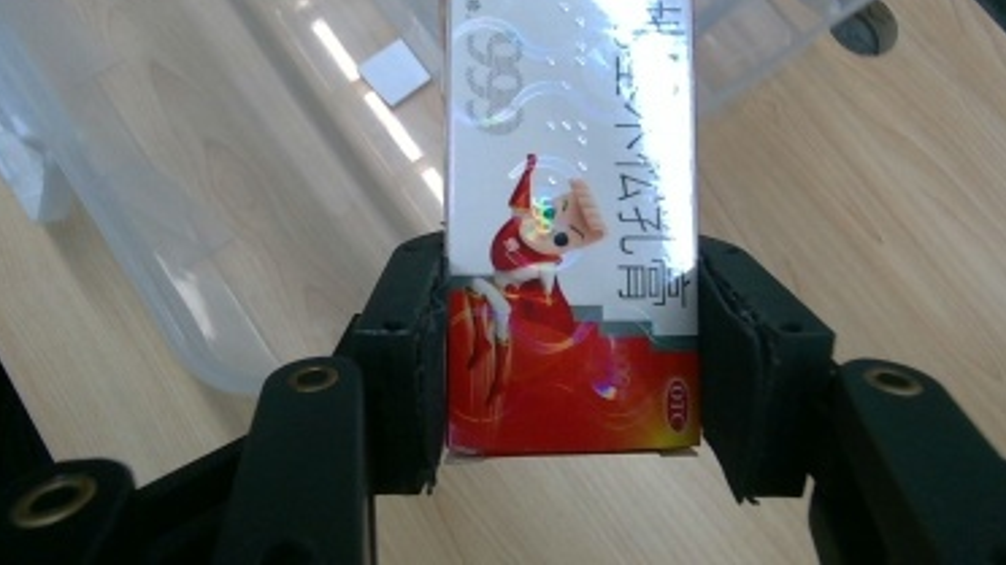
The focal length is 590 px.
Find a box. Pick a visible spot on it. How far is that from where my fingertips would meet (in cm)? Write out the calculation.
Where the fingertips would meet: at (558, 285), depth: about 11.2 cm
Box: at (571, 204), depth: about 9.4 cm
Forward = object depth - fingertip depth = 9.4 - 11.2 = -1.8 cm
Right of the fingertips: about 0.1 cm
Down from the fingertips: about -1.4 cm
Total distance = sqrt(forward^2 + right^2 + down^2) = sqrt((-1.8)^2 + 0.1^2 + (-1.4)^2) = 2.3 cm
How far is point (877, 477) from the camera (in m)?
0.058
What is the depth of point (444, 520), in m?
0.276
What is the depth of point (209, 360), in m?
0.281
